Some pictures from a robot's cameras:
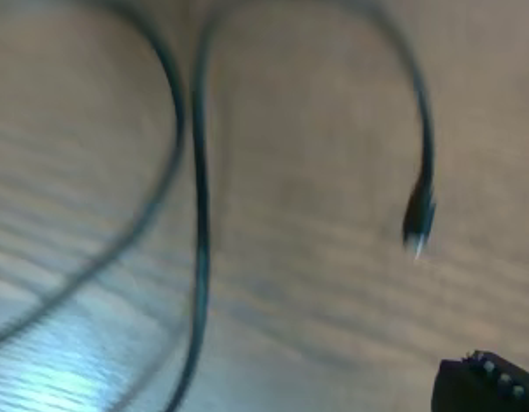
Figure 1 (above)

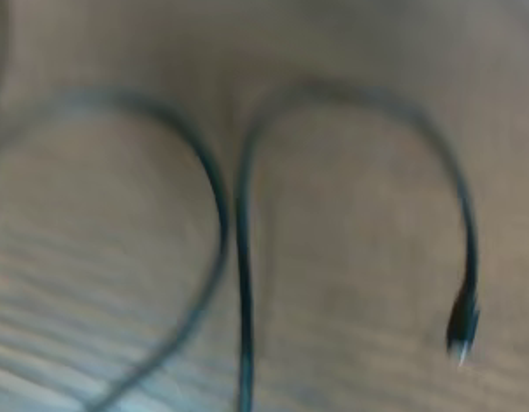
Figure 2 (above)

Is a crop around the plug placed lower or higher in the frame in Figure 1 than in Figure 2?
Higher.
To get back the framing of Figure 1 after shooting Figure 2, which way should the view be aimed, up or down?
Down.
